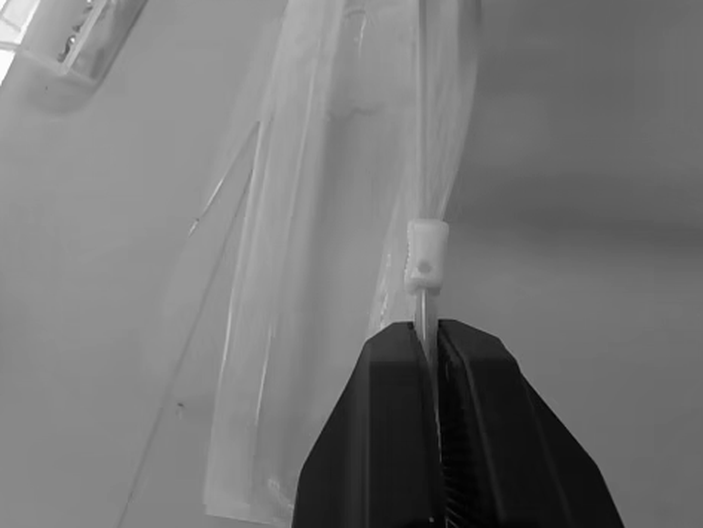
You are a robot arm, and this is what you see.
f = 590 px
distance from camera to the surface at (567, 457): 6.3 cm
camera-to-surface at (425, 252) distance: 9.7 cm
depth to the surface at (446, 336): 8.6 cm
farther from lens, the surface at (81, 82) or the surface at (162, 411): The surface at (81, 82)
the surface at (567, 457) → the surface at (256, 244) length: 15.2 cm
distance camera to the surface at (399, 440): 6.4 cm
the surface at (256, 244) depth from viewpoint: 20.1 cm
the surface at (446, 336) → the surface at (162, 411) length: 15.0 cm
